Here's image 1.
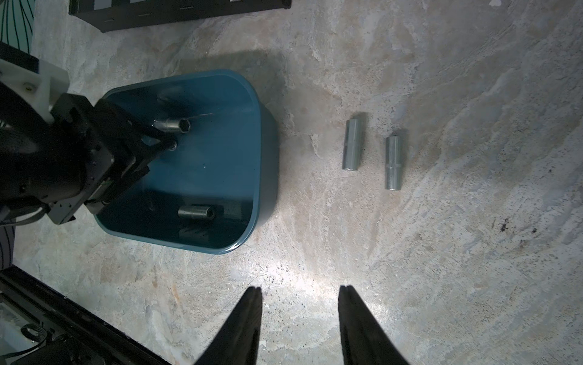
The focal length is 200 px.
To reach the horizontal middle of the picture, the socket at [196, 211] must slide right.
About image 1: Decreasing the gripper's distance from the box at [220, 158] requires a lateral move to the left.
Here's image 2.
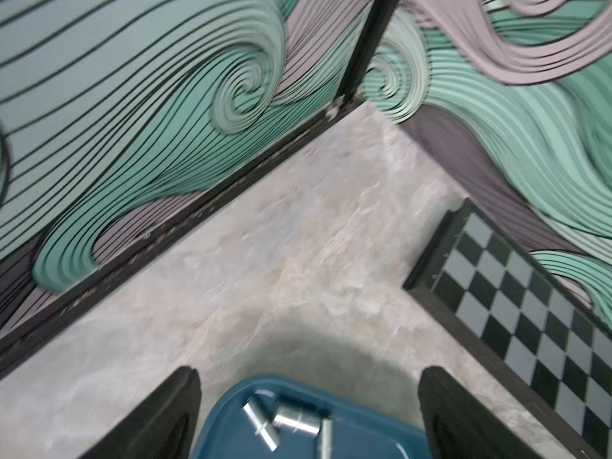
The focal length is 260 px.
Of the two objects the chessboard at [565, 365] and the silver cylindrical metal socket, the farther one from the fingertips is the chessboard.
